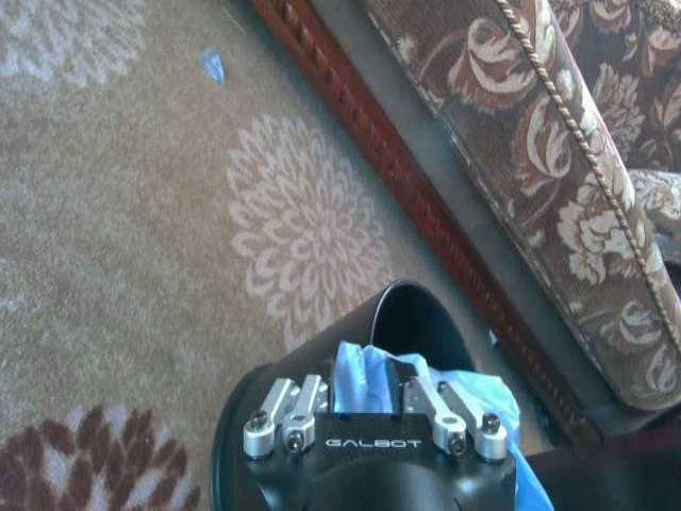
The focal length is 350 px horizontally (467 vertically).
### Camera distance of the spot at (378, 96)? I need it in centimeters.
71.2cm

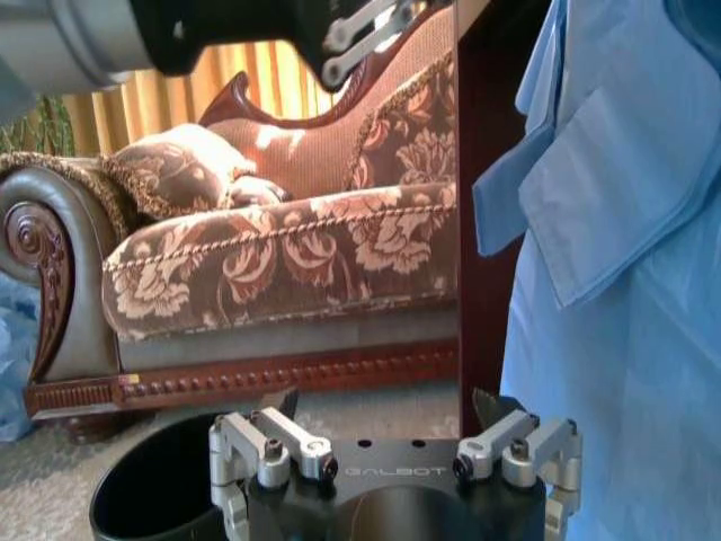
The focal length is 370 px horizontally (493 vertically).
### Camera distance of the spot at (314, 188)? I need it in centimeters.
162.8cm

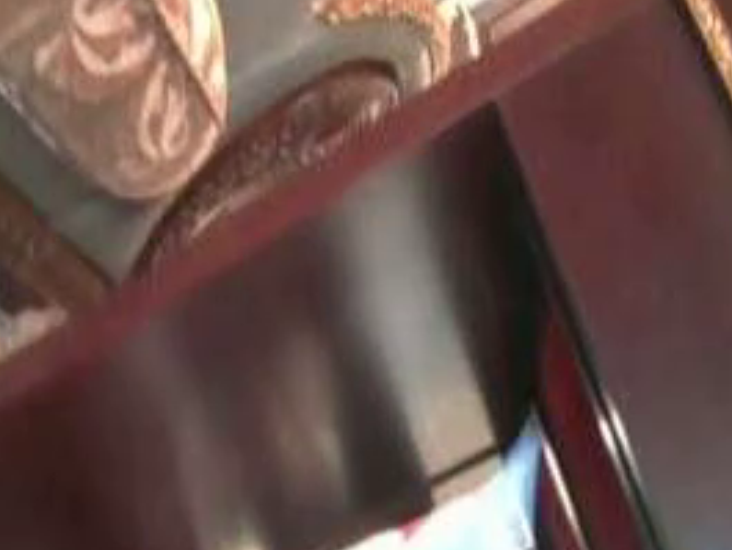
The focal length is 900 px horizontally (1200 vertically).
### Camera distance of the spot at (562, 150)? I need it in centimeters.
64.0cm

